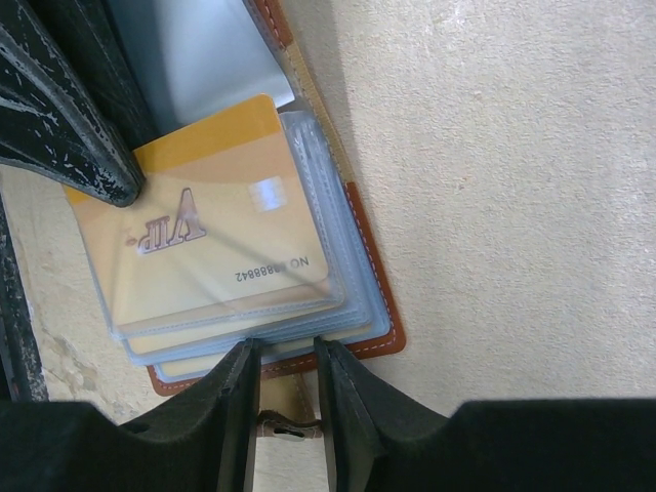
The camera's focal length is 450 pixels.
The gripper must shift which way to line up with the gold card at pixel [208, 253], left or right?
left
